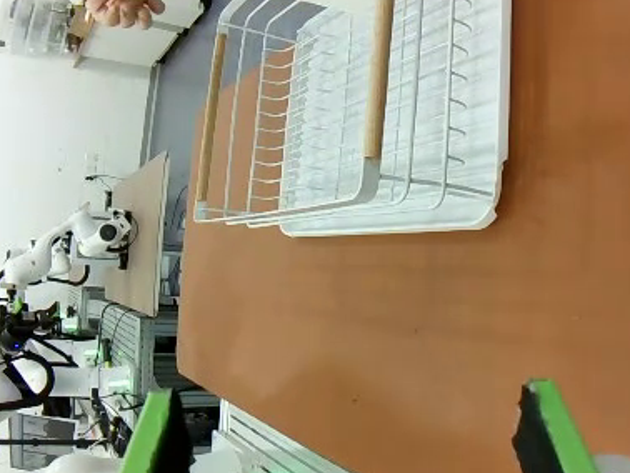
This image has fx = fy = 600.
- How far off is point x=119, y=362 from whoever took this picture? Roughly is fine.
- 237 cm.
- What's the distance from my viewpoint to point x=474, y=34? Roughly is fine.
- 54 cm.
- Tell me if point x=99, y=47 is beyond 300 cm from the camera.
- Yes.
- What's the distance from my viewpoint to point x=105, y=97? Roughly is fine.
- 530 cm.
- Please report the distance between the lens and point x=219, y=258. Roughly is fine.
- 112 cm.
